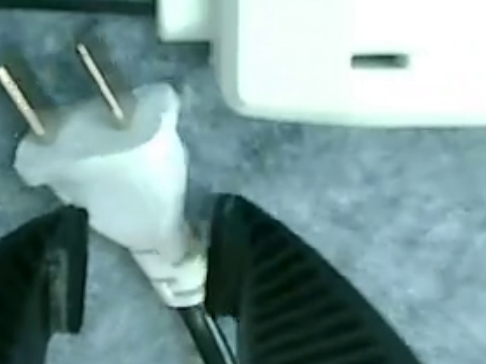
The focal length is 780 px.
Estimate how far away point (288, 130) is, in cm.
11.9
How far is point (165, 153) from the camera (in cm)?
11.4
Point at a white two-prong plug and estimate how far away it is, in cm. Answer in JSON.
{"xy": [106, 151], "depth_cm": 11.4}
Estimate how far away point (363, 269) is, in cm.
13.0
